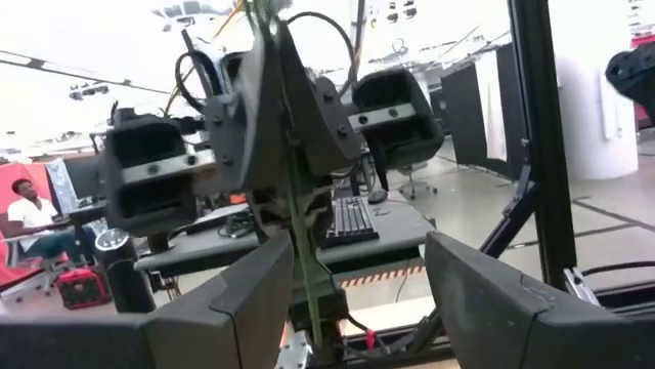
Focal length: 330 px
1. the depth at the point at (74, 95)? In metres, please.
Around 3.92 meters.
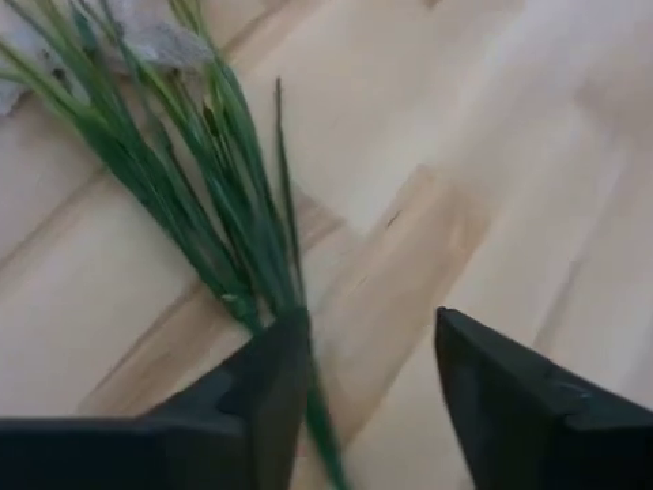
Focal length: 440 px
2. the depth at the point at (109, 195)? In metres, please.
Around 0.16 meters.
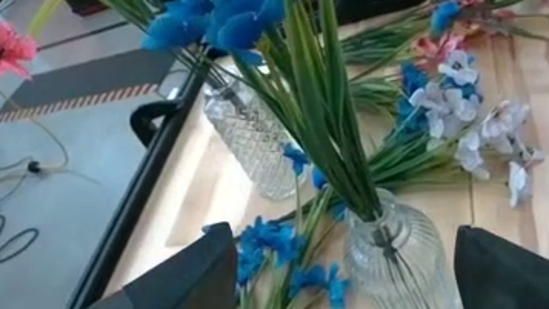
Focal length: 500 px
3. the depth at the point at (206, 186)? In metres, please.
Around 0.56 meters.
